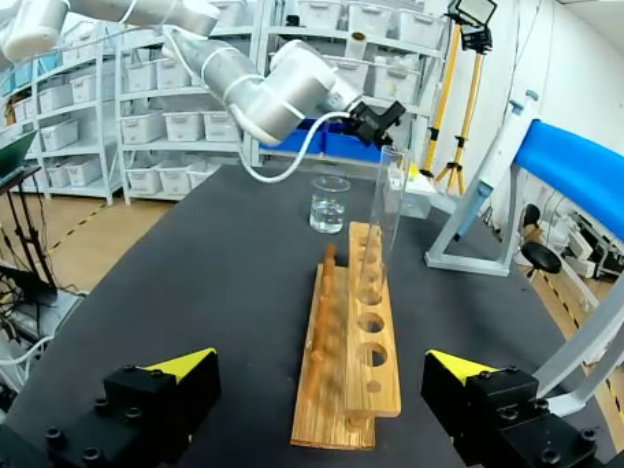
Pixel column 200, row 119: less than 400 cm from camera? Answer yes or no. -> yes
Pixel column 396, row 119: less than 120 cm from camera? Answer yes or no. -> yes
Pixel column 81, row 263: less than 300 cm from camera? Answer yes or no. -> yes
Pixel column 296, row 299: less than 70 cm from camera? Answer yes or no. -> yes
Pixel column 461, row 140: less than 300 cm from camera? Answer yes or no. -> yes
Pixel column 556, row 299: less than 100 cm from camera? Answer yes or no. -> no
